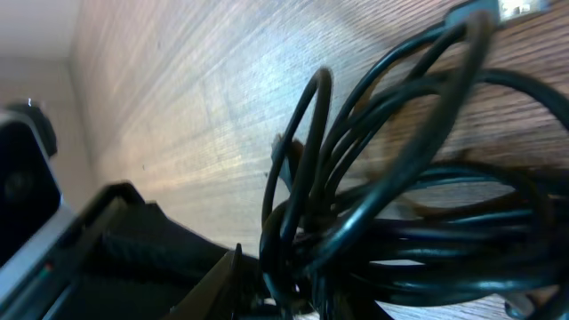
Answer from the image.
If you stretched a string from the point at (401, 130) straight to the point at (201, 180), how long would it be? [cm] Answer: About 23.4 cm apart.
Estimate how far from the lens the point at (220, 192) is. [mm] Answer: 301 mm.
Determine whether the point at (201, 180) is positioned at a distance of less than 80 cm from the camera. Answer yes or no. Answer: yes
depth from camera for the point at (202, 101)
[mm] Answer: About 297 mm from the camera.
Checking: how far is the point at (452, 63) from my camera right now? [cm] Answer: Roughly 13.2 cm from the viewpoint.
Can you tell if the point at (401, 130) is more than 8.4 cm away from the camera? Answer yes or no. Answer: yes
